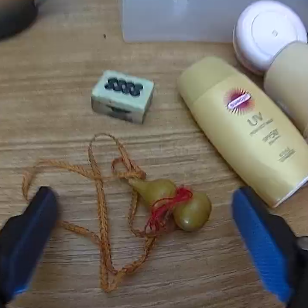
A gripper closing on the small green box at (123, 97) needs an opening of about 1.4 in.
The distance between the lens and the small green box at (123, 97) is 6.1 in.
The yellow sunscreen bottle at (248, 129) sits 5.3 in from the camera.
The nearer to the camera, of the pink round case at (267, 32) and the small green gourd pendant at (176, 201), is the small green gourd pendant.
